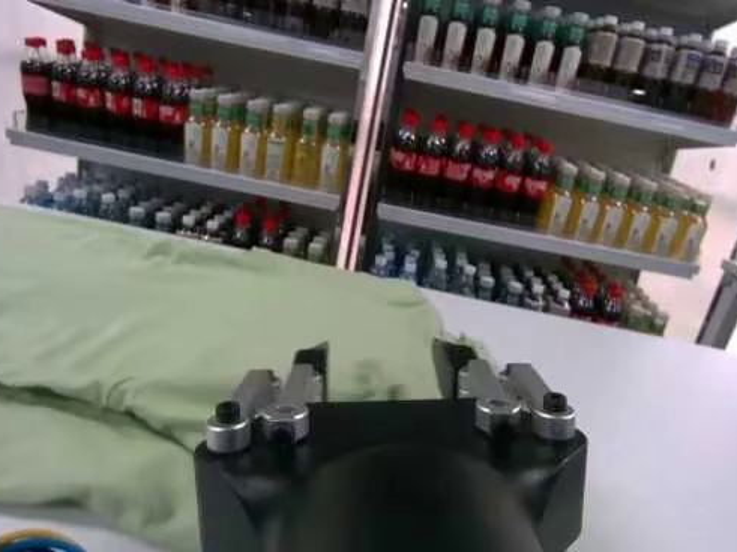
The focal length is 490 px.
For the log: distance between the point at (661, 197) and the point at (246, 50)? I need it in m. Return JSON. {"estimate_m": 1.21}
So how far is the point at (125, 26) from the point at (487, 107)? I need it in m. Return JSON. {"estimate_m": 1.09}
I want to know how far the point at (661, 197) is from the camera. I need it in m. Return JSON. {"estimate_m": 1.21}
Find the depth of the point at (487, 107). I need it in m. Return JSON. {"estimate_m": 1.43}
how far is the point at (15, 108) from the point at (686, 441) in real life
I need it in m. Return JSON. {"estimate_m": 2.34}
